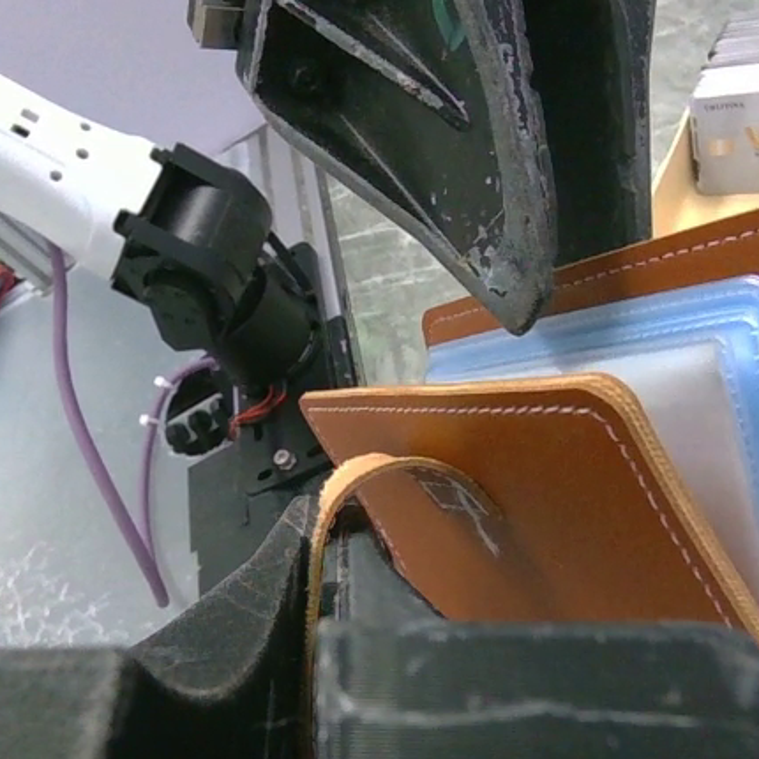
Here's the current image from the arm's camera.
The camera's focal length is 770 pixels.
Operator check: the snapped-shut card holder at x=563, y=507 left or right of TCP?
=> Right
